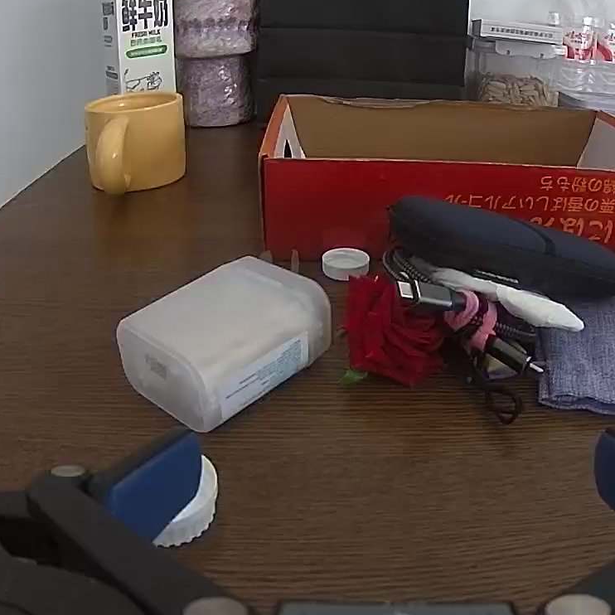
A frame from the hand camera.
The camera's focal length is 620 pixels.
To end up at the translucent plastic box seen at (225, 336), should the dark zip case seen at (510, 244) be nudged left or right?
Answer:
Left
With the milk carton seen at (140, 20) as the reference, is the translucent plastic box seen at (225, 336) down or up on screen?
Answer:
Down
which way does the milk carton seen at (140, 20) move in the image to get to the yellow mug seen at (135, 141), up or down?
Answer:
Down
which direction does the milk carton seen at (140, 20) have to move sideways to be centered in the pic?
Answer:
Right
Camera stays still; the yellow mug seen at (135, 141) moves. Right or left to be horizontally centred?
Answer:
Right
